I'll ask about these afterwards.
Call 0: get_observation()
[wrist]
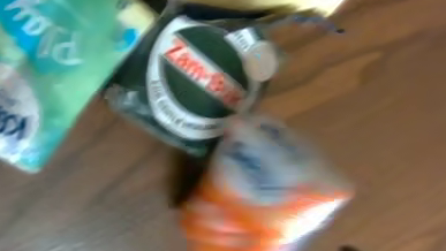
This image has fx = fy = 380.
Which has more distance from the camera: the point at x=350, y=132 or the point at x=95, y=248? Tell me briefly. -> The point at x=350, y=132 is the more distant one.
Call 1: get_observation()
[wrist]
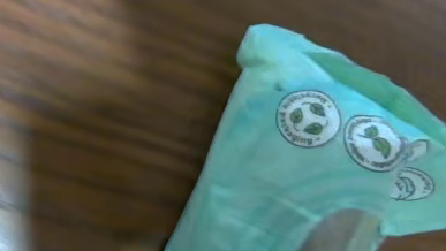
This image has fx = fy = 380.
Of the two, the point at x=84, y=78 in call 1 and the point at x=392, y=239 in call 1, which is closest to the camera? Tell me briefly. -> The point at x=84, y=78 in call 1 is closer.
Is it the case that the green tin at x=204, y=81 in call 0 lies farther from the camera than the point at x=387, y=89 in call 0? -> nope
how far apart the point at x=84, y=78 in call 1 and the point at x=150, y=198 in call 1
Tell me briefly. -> Roughly 1.5 in in a straight line.
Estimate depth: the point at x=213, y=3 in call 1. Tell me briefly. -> Maybe 4.4 in.
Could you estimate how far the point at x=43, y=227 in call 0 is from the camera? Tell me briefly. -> Maybe 6.3 in.
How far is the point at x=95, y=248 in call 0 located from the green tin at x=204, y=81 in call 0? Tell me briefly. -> My estimate is 3.9 in.
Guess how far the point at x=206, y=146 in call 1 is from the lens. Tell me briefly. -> About 4.4 in from the camera.
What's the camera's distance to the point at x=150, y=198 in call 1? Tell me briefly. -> It's roughly 4.2 in from the lens.
